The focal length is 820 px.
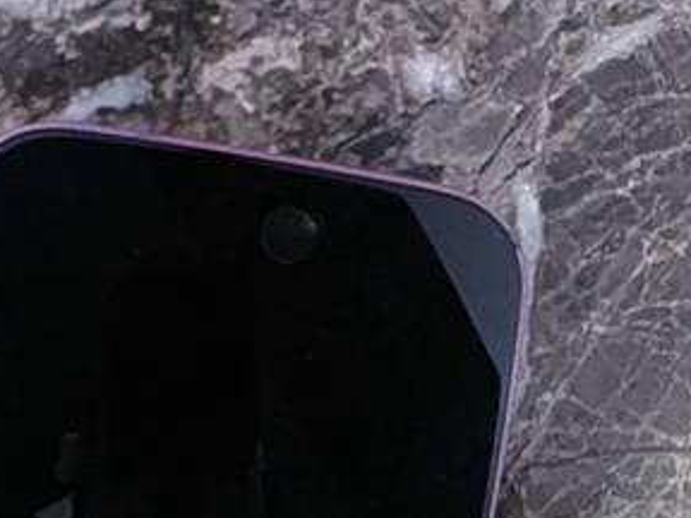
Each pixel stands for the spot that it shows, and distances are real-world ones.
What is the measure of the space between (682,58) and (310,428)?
8.4cm

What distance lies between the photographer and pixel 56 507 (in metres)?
0.09

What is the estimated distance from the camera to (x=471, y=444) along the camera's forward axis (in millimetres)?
105

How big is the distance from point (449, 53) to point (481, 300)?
0.04 meters

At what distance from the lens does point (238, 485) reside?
0.320 ft

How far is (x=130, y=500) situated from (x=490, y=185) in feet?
0.21

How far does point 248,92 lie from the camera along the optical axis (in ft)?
0.36

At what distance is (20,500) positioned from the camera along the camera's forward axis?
0.300 ft

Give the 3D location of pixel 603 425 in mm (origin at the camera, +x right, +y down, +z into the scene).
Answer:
(38, 24, 115)

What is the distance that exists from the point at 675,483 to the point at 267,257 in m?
0.07

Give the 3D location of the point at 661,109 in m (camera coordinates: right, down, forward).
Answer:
(0.050, -0.024, 0.123)

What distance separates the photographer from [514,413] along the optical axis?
4.39 inches

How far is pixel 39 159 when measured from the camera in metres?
0.10

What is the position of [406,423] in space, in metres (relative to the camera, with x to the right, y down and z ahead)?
(0.008, 0.021, 0.103)

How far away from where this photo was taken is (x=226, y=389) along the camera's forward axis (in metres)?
0.10

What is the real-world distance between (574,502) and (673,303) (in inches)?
1.32

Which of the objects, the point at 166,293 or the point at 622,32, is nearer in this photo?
the point at 166,293

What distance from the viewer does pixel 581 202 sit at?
11.8cm

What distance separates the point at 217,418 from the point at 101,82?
0.05 meters
